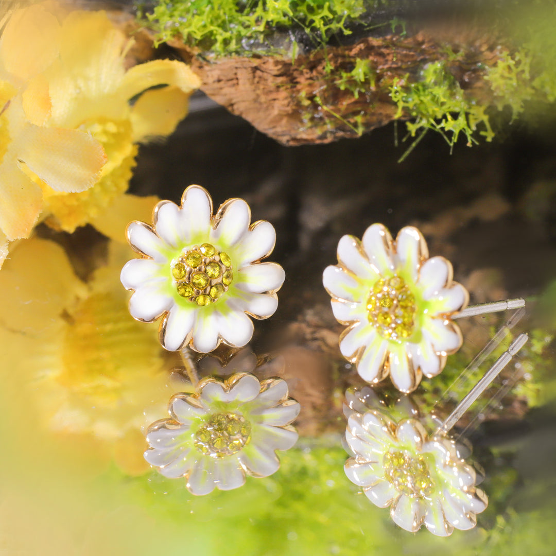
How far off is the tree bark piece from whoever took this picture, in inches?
Approximately 2.6 inches.
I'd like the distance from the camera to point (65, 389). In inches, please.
The depth is 2.4 inches.
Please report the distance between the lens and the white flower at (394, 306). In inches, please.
Depth: 2.3 inches.
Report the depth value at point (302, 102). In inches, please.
Looks like 2.7 inches.
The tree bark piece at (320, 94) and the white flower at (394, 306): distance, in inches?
The distance is about 0.8 inches.
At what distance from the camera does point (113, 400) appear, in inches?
Maybe 2.4 inches.
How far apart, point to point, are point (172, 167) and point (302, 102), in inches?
Approximately 0.5 inches.
